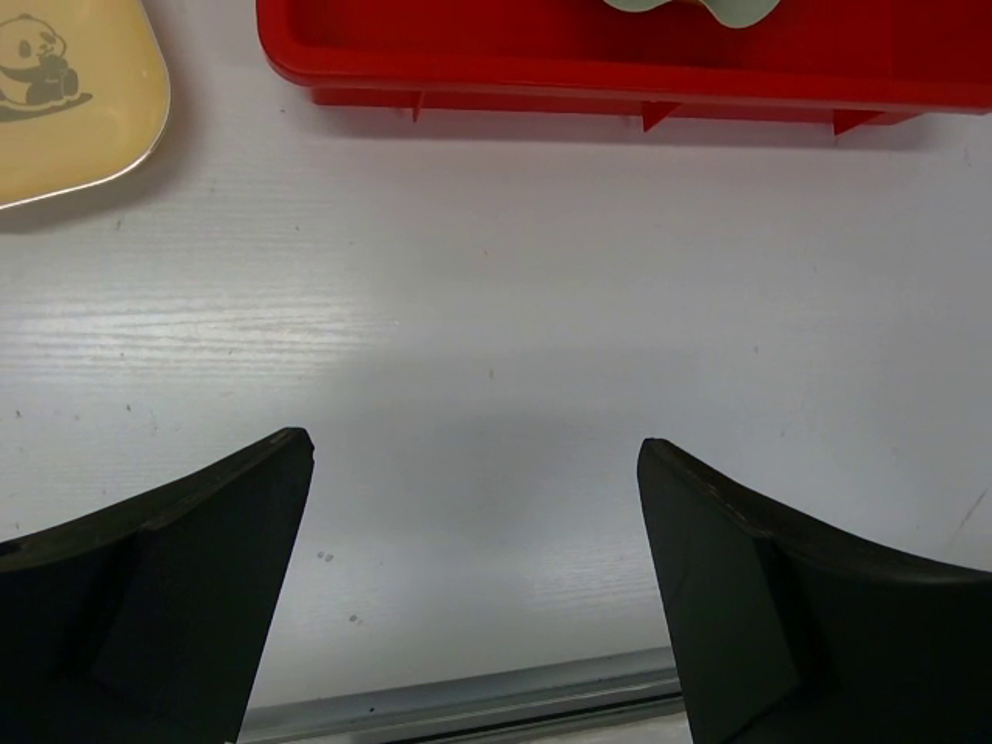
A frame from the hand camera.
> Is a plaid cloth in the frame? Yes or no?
No.
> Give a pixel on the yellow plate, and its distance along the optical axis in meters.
(x=70, y=93), 0.308 m
